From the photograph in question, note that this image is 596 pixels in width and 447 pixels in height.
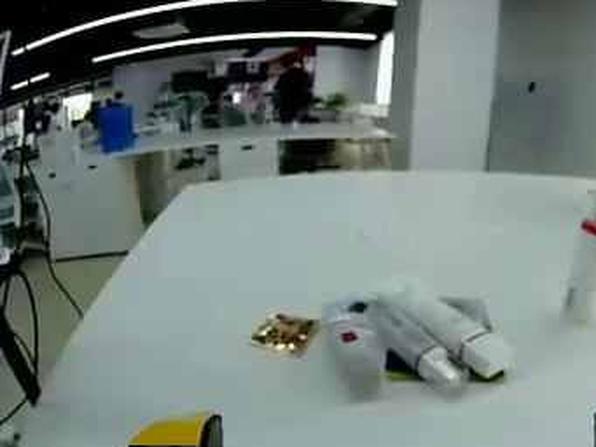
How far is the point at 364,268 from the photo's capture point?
0.535m

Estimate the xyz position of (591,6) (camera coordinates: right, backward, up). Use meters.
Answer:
(2.096, -1.845, 1.847)

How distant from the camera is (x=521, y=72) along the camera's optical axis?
110.60 inches

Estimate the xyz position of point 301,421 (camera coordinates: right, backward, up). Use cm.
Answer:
(-0.5, -27.7, -16.2)

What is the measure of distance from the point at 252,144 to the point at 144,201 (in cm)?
108.3

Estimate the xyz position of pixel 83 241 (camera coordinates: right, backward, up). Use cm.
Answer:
(-167.3, -248.3, -8.8)

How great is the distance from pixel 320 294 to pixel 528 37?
11.537 ft

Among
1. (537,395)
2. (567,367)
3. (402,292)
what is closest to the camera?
(537,395)

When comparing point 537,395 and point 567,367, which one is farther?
point 567,367

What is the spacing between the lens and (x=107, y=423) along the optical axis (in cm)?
27.6

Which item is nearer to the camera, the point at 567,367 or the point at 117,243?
the point at 567,367

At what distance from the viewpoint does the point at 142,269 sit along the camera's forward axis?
0.583 m

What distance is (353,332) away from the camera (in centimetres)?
34.4

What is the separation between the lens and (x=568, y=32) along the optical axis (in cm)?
214.4

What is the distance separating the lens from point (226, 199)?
0.949 metres

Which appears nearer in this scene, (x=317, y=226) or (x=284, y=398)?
(x=284, y=398)

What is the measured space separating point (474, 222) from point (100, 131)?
2.676 meters

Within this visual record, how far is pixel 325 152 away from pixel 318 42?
2.897 m

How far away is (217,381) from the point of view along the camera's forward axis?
330 millimetres

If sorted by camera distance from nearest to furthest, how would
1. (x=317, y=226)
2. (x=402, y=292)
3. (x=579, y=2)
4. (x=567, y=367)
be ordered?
1. (x=567, y=367)
2. (x=402, y=292)
3. (x=317, y=226)
4. (x=579, y=2)

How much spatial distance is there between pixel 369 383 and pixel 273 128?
9.445 feet

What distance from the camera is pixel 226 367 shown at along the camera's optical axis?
350 millimetres

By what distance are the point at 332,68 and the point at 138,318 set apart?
579.7cm
